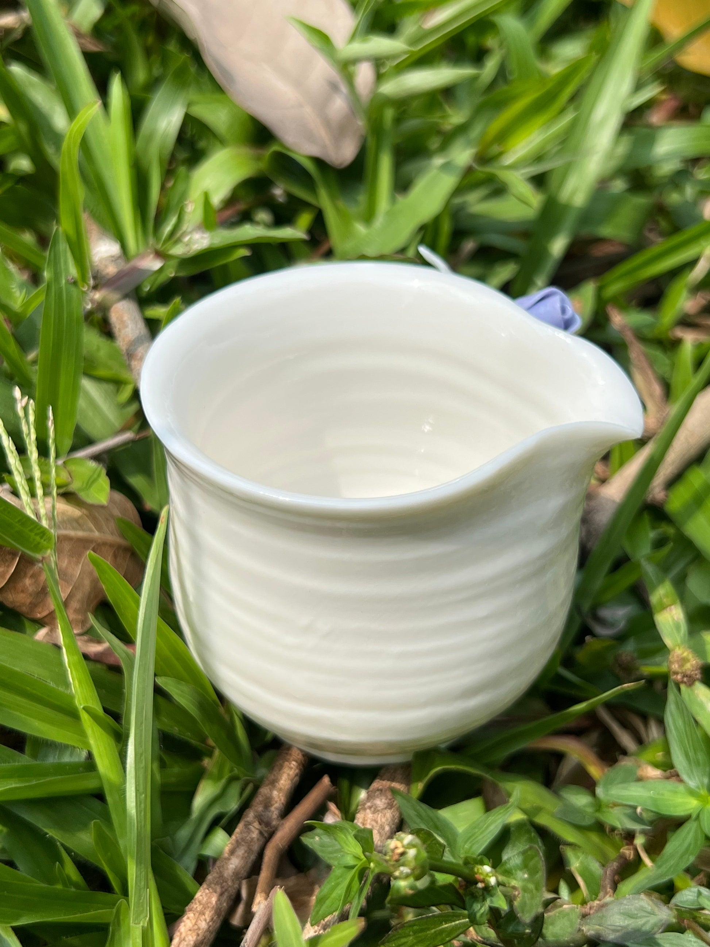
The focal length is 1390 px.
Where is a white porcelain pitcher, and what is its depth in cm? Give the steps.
Pixel: (376, 497)
Opposite edges: (365, 762), (387, 266)
Apparent size = sqrt((387 - 365)**2 + (762 - 266)**2) = 496 px
Physical size ~ 10.5 cm
Depth = focal length * physical size / apparent size = 1390 * 10.5 / 496 = 29.4 cm
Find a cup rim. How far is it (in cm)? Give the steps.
Pixel: (333, 503)
Opposite edges: (144, 404), (640, 408)
Apparent size = sqrt((640 - 144)**2 + (408 - 404)**2) = 496 px
Physical size ~ 9.6 cm
Depth = focal length * physical size / apparent size = 1390 * 9.6 / 496 = 26.9 cm
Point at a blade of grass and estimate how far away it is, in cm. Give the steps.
Pixel: (141, 742)
Opposite edges: (137, 943), (164, 511)
Apparent size = sqrt((164 - 137)**2 + (943 - 511)**2) = 433 px
Physical size ~ 8.7 cm
Depth = focal length * physical size / apparent size = 1390 * 8.7 / 433 = 27.9 cm
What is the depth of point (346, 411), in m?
0.378
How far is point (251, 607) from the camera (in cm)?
28.2
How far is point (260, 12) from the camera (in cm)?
42.9
